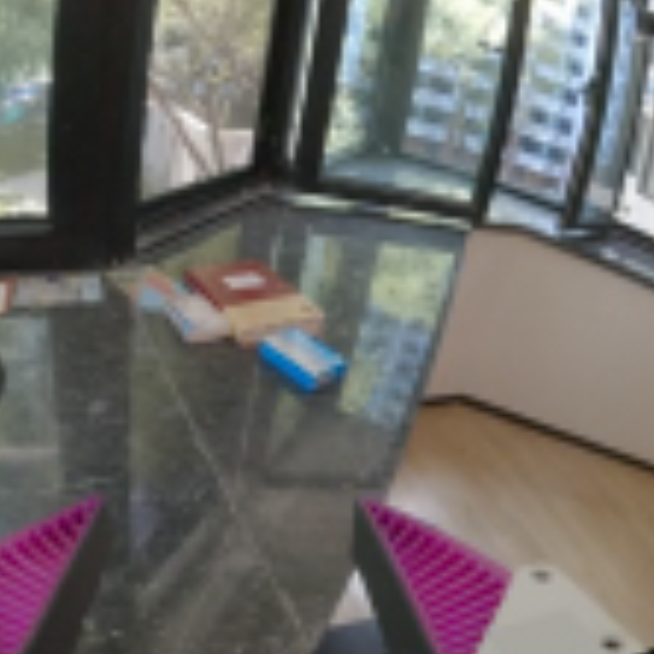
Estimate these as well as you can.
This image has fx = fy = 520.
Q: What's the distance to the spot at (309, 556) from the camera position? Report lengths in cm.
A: 45.4
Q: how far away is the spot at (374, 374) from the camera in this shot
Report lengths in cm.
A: 75.5
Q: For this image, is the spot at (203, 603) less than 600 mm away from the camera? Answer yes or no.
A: Yes.
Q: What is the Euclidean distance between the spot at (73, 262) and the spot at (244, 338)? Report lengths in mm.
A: 354
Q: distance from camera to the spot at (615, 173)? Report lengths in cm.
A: 194.5
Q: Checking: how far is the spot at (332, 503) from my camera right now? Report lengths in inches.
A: 20.5
